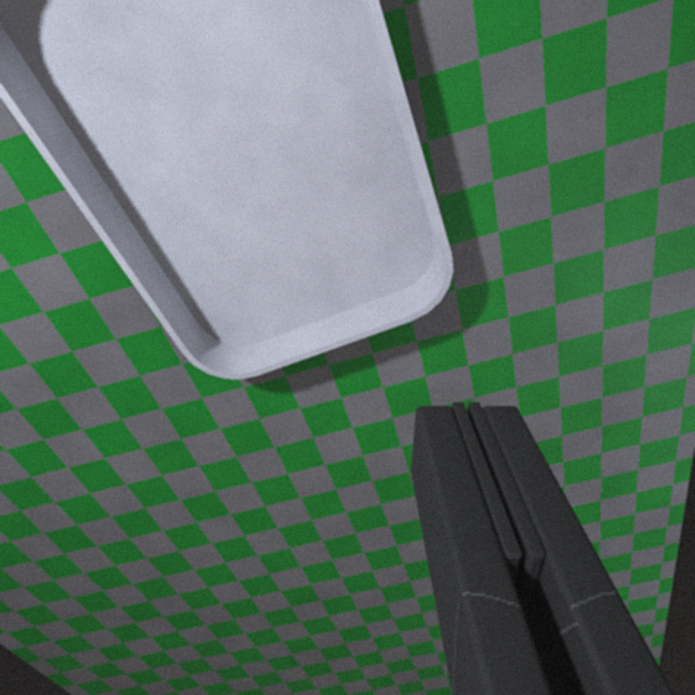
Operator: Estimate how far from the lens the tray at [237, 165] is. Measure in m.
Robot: About 0.287 meters from the camera.
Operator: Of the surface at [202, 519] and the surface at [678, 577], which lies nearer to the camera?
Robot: Looks like the surface at [202, 519].
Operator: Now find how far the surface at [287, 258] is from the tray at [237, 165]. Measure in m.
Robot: It's about 0.062 meters.
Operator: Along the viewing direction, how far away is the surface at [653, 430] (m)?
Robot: About 0.432 meters.
